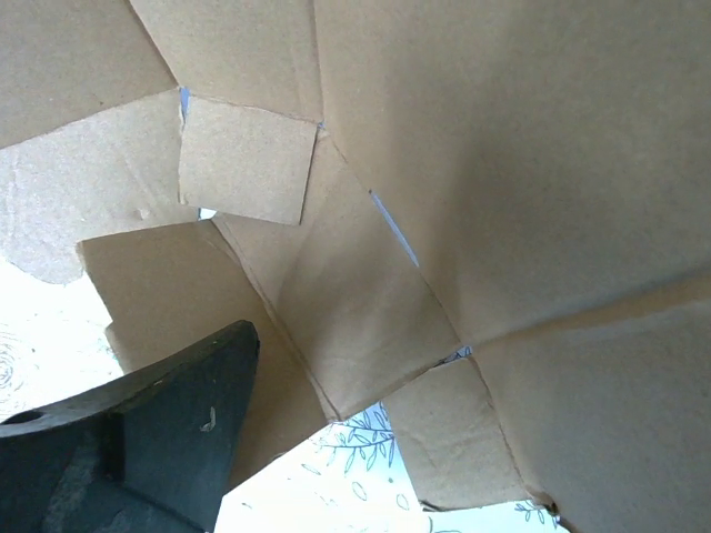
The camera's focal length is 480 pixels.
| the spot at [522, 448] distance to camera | 13.5 centimeters |
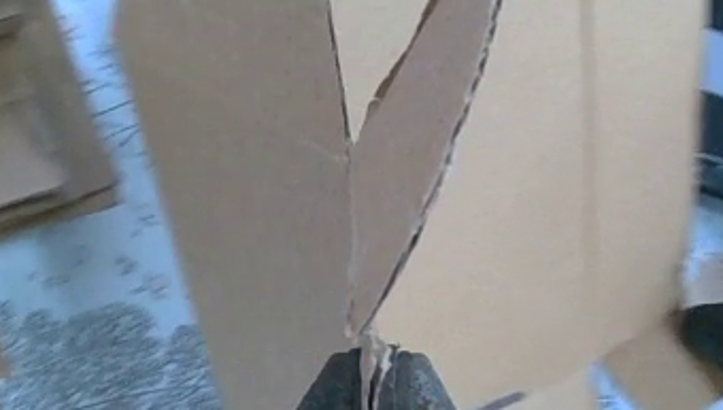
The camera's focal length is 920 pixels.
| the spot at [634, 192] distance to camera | 31.4 centimeters |
